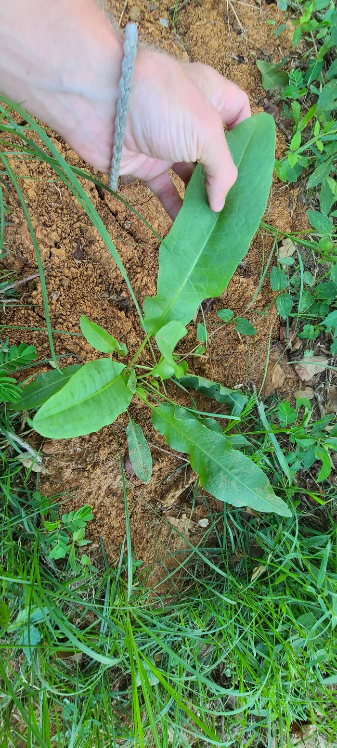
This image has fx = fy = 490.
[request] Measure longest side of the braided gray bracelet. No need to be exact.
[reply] 7 cm
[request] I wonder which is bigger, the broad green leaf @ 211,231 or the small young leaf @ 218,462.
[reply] the broad green leaf
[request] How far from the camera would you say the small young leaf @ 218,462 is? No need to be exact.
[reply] 25 cm
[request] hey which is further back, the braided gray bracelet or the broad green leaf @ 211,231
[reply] the broad green leaf
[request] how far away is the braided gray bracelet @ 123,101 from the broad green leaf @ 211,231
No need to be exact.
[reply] 8 cm
